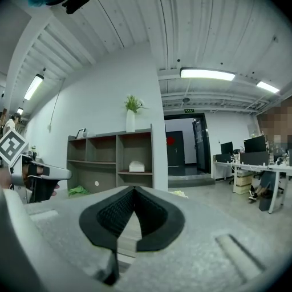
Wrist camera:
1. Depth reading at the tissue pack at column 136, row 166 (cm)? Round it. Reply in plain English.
Estimated at 55 centimetres.
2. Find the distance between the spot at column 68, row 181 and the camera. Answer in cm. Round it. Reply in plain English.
I'd say 66 centimetres.
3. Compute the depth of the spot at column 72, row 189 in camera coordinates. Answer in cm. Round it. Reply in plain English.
The camera is 64 centimetres from the spot at column 72, row 189.
